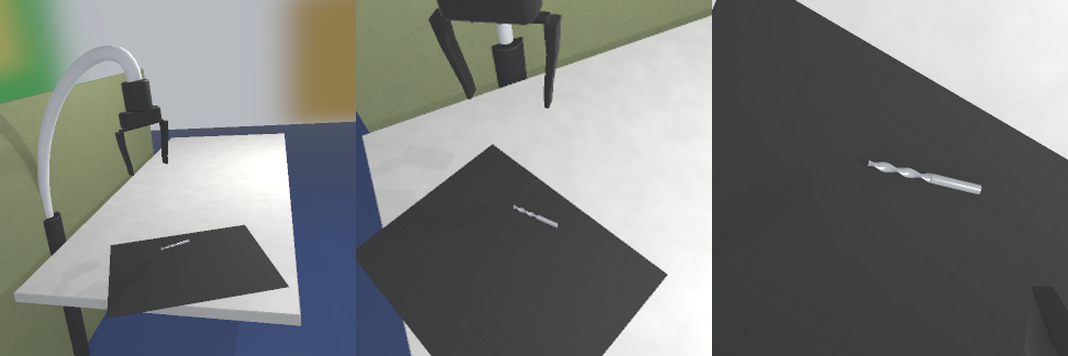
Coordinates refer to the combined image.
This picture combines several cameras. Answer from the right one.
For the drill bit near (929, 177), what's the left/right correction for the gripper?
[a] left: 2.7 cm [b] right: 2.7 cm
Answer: [b] right: 2.7 cm
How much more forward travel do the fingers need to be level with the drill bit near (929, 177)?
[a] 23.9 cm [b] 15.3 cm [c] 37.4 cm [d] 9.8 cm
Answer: [a] 23.9 cm
